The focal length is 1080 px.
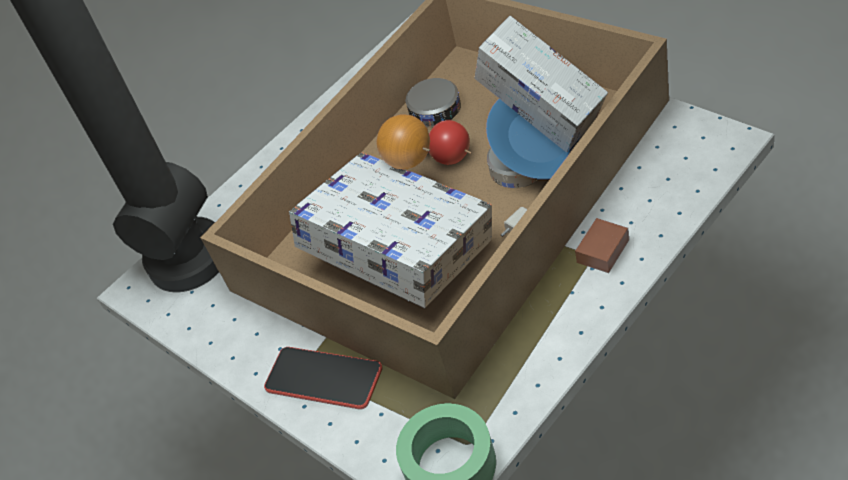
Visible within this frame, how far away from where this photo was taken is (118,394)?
7.607 ft

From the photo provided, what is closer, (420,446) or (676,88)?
(420,446)

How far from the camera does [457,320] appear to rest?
4.264 ft

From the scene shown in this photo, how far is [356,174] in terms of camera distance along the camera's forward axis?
1.514 meters

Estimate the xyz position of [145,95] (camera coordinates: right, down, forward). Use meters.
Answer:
(-0.777, -0.403, 2.999)

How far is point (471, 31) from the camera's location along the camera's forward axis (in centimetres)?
177.3

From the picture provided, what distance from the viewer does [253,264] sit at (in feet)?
4.703

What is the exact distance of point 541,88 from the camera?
147.3 centimetres

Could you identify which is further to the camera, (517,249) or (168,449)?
(168,449)

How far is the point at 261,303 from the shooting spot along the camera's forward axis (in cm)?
152.4

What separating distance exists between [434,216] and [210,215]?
1.388 ft

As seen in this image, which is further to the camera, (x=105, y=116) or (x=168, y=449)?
(x=168, y=449)

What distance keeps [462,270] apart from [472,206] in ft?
0.330

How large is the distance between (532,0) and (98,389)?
4.985 feet

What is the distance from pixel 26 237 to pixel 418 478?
5.883ft

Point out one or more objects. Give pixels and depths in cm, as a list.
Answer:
- can [433,101]: 169.0 cm
- box [392,227]: 142.3 cm

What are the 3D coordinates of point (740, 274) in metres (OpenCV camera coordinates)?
(0.646, 0.070, 2.196)

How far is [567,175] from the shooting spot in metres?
1.424
